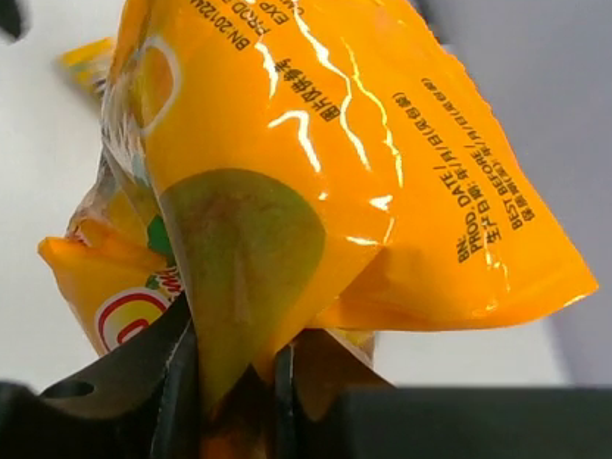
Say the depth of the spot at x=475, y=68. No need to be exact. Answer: 810 mm
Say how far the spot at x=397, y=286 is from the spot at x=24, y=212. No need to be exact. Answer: 544 mm
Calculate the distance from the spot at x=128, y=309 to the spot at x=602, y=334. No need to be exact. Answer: 625 mm
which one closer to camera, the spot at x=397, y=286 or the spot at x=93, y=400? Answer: the spot at x=93, y=400
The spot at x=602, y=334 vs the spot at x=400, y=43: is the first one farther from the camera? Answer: yes
